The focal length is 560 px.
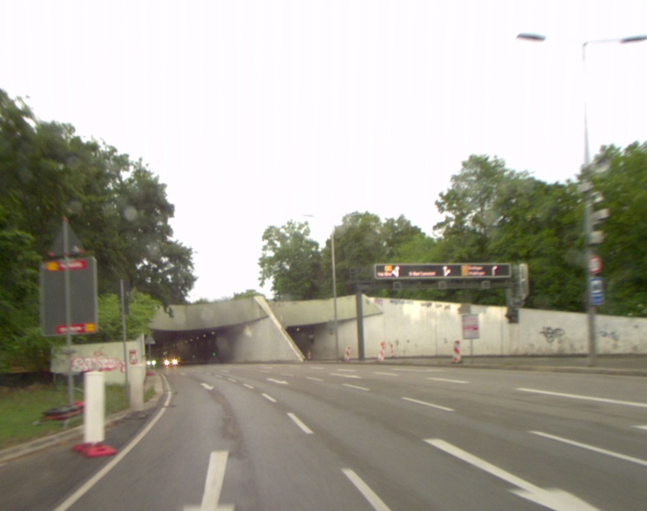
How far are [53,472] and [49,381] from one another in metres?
15.1

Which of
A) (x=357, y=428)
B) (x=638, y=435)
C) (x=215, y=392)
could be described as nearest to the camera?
(x=638, y=435)

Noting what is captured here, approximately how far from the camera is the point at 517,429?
9388 mm

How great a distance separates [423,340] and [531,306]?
14766mm

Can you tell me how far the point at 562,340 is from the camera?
40.7 metres

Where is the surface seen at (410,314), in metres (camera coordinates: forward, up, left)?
(59.25, -6.15, -8.11)

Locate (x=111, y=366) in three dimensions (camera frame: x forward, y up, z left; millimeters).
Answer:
(21519, -4448, 8738)

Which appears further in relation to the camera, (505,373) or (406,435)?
(505,373)

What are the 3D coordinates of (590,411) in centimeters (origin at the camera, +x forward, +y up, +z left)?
(1098, -291, -473)

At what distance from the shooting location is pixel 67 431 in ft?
31.9

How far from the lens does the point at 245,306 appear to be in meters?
68.7

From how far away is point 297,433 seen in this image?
946 centimetres

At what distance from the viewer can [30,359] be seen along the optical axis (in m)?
21.3

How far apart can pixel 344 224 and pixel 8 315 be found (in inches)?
2275

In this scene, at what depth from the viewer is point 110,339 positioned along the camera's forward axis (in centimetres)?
2267

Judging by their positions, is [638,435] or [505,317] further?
[505,317]

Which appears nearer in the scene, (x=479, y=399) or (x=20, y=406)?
(x=479, y=399)

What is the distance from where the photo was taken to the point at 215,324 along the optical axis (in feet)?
246

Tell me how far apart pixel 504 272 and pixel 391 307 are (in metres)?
20.2

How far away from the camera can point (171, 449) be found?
8766 mm

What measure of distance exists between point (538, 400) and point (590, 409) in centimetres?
162

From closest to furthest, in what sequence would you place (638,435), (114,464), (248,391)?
(114,464)
(638,435)
(248,391)

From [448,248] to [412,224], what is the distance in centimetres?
2755
